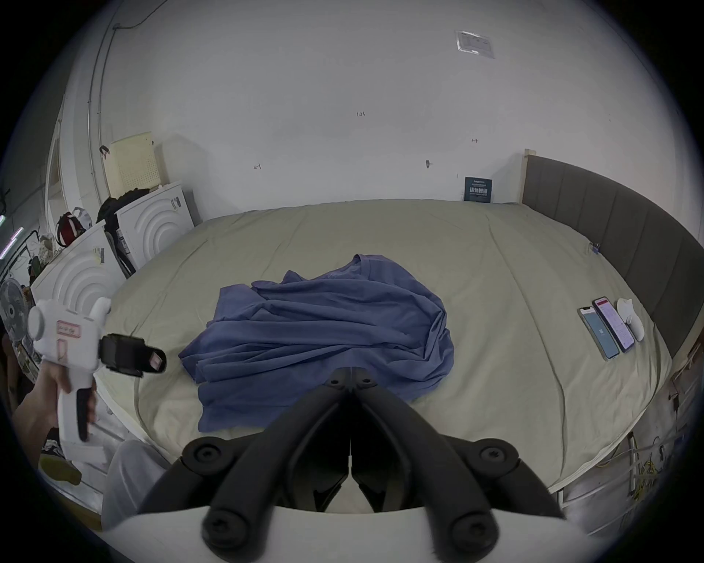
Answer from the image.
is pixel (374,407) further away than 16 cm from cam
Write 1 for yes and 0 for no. 0
